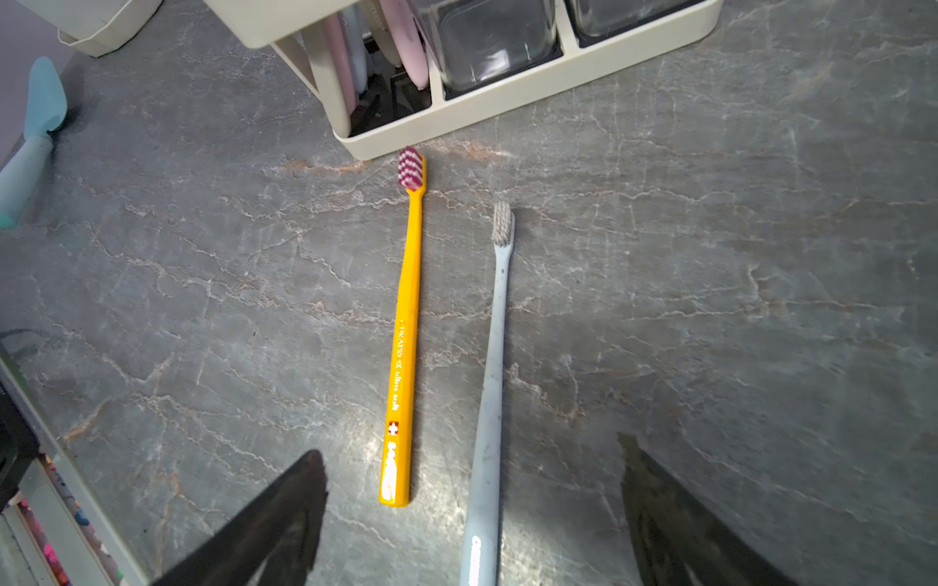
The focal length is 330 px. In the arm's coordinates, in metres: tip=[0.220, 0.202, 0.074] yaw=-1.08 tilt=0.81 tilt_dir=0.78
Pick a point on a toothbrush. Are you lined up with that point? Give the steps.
Toothbrush: at (412, 167)
Where the gripper would land if lowered straight down: (512, 443)
Gap right in the image: about -0.051 m
Gap up in the image: about 0.136 m
Image right, in the arm's axes = (cos(yaw), sin(yaw)) = (cos(-1.08), sin(-1.08)) = (0.471, -0.882)
Image up, in the arm's axes = (-sin(yaw), cos(yaw)) = (0.882, 0.471)
Move = gap right * image right + gap up * image up = -0.051 * (0.471, -0.882) + 0.136 * (0.882, 0.471) = (0.096, 0.109) m
Target = tip + move = (0.220, 0.202) + (0.096, 0.109) = (0.316, 0.311) m
Length of the move = sqrt(0.096^2 + 0.109^2) = 0.145 m
Lined up (within 0.02 m)? 0.145 >= 0.02, so no
